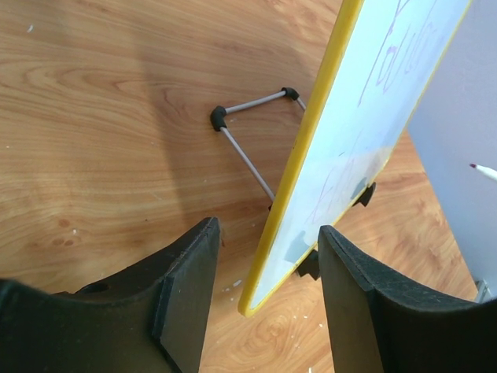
If this photo were rotated a quarter turn anticlockwise, which part would the whiteboard seen at (394, 30) end up in, bottom or top? Top
If the robot turns its camera a little to the left, does the whiteboard seen at (394, 30) move toward the middle of the view? No
